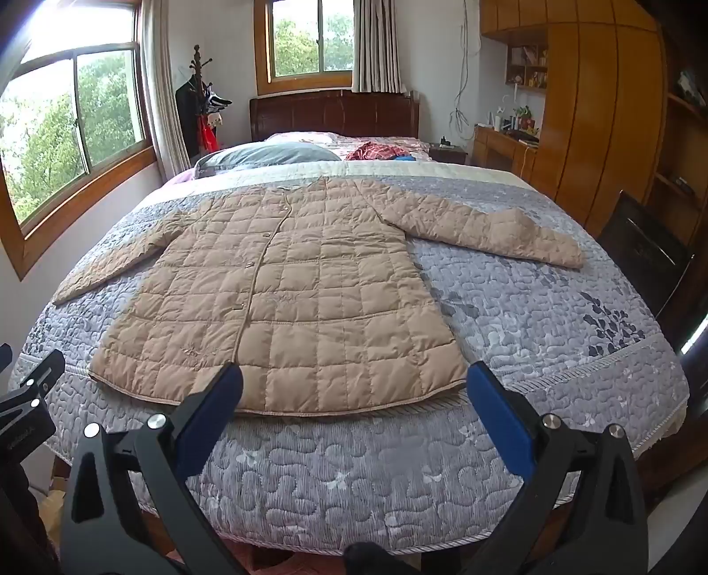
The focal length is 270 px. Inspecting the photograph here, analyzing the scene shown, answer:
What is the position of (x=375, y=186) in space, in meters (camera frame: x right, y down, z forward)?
(0.055, -0.261, 0.647)

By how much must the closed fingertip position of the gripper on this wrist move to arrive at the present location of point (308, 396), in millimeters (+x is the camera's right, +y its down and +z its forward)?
(-49, 74, 138)

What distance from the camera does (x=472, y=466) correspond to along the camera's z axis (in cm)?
21.6

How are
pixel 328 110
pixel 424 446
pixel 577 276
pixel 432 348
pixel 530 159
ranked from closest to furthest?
1. pixel 424 446
2. pixel 432 348
3. pixel 577 276
4. pixel 530 159
5. pixel 328 110

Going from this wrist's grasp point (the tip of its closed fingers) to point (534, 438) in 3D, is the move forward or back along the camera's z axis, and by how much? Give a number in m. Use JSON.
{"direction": "back", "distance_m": 0.071}

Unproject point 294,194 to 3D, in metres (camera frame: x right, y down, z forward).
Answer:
(-0.146, -0.239, 0.634)

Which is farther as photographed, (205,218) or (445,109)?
(445,109)

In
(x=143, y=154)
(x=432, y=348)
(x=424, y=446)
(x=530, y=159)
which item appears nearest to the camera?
(x=424, y=446)

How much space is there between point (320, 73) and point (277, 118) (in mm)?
686

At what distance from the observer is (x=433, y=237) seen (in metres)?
0.486

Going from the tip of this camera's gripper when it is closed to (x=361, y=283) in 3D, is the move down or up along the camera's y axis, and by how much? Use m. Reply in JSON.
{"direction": "up", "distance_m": 0.047}

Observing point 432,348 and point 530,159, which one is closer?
point 432,348

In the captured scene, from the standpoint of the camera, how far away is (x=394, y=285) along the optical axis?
0.380m

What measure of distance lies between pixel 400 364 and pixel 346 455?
0.115 m

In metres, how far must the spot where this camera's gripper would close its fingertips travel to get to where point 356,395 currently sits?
0.156

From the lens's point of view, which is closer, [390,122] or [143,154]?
[143,154]

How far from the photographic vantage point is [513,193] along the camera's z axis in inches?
26.35

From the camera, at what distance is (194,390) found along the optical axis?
25.9cm

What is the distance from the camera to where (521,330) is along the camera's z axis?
0.321m

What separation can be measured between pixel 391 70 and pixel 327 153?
192.0cm

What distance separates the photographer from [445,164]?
2.795ft

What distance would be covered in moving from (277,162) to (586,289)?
118.1 cm

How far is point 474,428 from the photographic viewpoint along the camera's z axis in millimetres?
245

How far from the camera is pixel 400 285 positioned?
381mm

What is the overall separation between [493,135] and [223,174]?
8.589ft

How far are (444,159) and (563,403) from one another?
274.4 centimetres

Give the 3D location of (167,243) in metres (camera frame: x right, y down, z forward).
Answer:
(-0.421, -0.107, 0.502)
